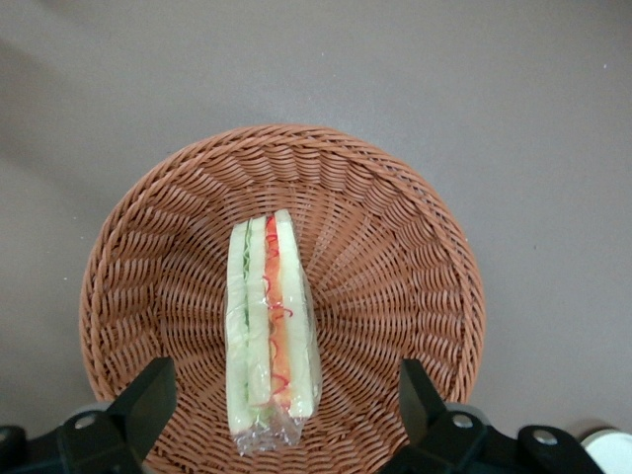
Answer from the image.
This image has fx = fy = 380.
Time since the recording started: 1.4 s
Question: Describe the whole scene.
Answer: A round brown woven basket sits on a plain grey surface, with a wrapped sandwich inside it. Two black gripper fingers reach in from the bottom of the view. A small part of a white round object shows at the lower right corner.

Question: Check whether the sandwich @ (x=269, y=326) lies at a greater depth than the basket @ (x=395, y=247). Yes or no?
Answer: No.

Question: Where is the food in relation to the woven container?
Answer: The wrapped sandwich is in the basket.

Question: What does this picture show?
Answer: It shows a gripper's view of a sandwich in clear wrapping lying in a round wicker basket on a grey surface.

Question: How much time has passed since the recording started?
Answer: 1.4 seconds

